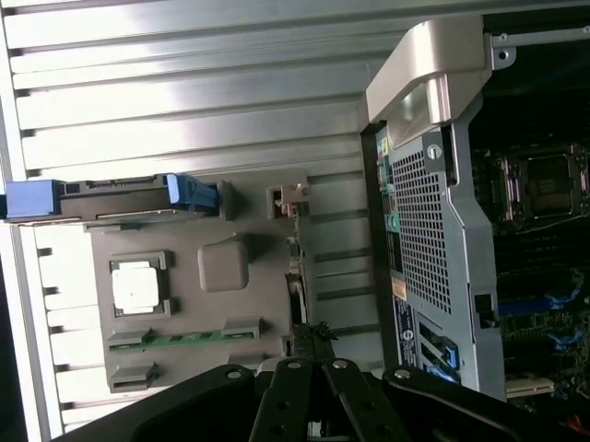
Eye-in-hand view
* **camera range to the spot at pixel (586, 345):** 0.365 metres
* **Euclidean distance the spot at pixel (110, 228) to the spot at pixel (134, 78):** 0.156 metres
* **the spot at pixel (155, 363)–the spot at pixel (80, 59) distance:** 0.315 metres
* **d(the spot at pixel (505, 297), the spot at pixel (164, 116)):** 0.387 metres
